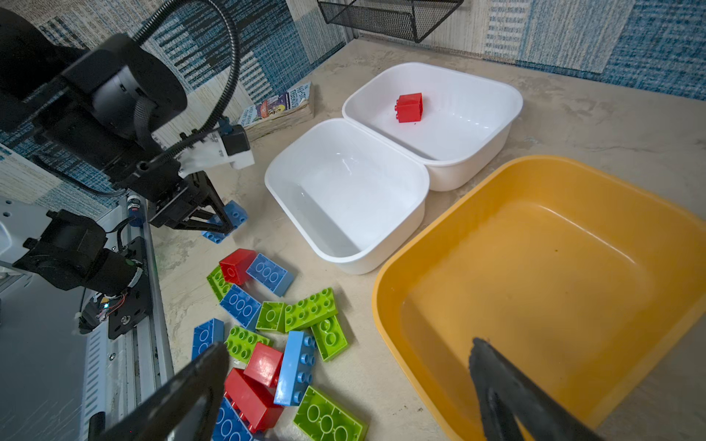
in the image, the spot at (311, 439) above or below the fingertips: Below.
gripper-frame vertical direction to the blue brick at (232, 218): Down.
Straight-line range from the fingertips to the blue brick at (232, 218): 33 centimetres.
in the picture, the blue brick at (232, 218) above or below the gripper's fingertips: Above.
